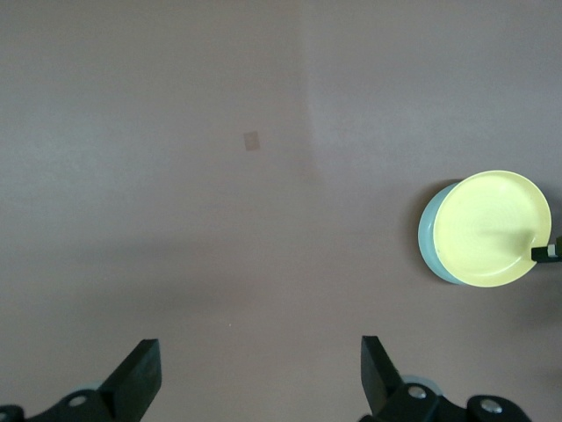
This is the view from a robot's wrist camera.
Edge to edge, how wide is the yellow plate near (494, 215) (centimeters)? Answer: I'd estimate 16.5 cm.
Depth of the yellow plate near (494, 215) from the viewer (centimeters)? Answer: Maybe 57.1 cm.
